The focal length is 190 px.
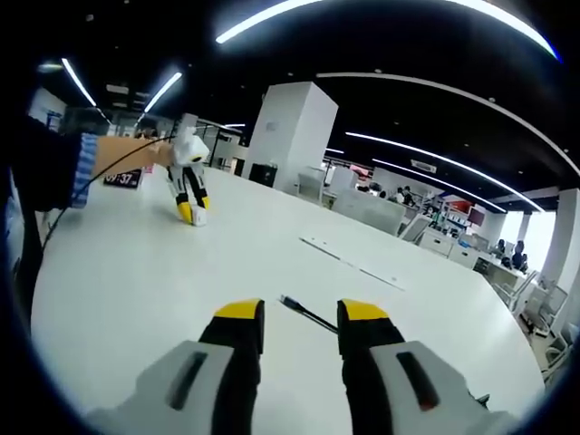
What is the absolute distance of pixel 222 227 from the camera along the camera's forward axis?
434 mm

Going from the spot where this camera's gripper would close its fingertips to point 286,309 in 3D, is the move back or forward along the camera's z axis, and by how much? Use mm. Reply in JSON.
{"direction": "forward", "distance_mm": 103}

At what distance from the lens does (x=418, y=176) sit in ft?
14.32

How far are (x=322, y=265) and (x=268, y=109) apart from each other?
372.7 centimetres

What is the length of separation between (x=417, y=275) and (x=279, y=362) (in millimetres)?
478

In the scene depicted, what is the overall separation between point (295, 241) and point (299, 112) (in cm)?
304.1

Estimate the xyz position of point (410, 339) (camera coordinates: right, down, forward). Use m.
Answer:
(0.164, 0.178, 0.204)

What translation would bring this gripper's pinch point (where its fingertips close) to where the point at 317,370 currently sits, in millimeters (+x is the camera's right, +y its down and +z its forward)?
(6, 95, 17)

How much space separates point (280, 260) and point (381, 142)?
206.30 inches

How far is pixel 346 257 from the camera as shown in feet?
1.50

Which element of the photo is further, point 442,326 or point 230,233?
point 230,233

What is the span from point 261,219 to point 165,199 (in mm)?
321

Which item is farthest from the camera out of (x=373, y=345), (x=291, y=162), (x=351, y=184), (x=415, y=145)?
(x=415, y=145)

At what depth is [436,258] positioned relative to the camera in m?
0.72

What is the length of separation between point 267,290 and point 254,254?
10.9 cm

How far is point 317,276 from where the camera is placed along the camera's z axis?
0.34 metres

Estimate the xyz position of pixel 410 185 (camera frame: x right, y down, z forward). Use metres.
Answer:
(2.997, -0.897, 4.485)

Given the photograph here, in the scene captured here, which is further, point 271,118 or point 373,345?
point 271,118

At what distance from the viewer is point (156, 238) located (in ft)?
0.91

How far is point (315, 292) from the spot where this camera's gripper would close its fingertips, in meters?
0.17

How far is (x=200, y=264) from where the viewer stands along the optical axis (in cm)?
26.5

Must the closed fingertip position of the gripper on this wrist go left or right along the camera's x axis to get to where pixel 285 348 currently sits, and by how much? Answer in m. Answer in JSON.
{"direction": "left", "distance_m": 0.026}

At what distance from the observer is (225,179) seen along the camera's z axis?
1181mm

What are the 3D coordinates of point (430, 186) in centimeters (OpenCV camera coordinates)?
(351.7, -86.8, 420.7)

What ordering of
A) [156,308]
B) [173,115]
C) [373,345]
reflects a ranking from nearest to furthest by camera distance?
[373,345] → [156,308] → [173,115]

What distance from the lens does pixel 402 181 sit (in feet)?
15.02

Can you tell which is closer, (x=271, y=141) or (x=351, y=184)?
(x=351, y=184)
